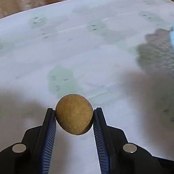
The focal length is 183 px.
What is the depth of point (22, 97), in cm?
26.0
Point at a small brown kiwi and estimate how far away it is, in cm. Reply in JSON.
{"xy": [74, 113], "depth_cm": 10.9}
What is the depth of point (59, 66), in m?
0.302
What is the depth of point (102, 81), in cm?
26.5
